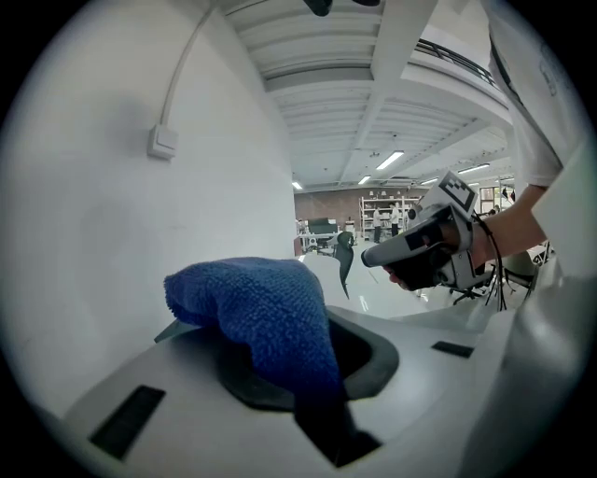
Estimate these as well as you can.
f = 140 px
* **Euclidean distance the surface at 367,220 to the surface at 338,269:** 408.4 centimeters
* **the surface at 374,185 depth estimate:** 404.7 centimeters
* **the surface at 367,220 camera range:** 427.2 centimeters
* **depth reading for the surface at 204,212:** 48.0 centimeters
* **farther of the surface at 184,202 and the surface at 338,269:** the surface at 338,269
